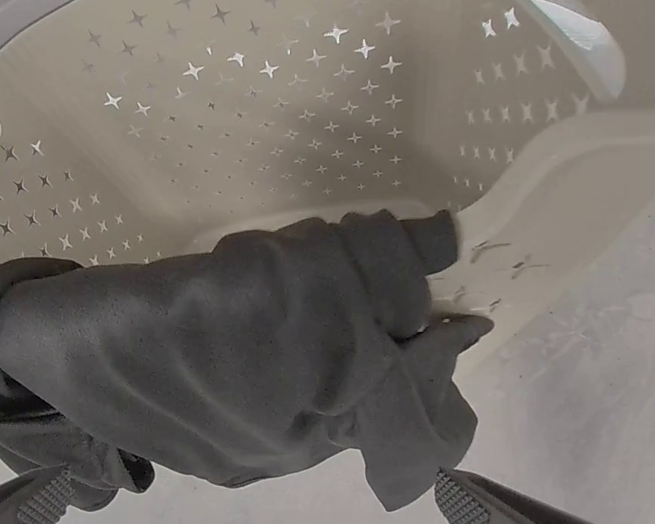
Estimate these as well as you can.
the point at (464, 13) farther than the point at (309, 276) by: 14.7 centimetres
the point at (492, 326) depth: 18.9 centimetres
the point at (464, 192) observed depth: 36.1 centimetres
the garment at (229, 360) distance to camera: 11.0 centimetres
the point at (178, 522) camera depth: 35.2 centimetres
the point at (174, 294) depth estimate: 10.5 centimetres
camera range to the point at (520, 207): 9.2 centimetres
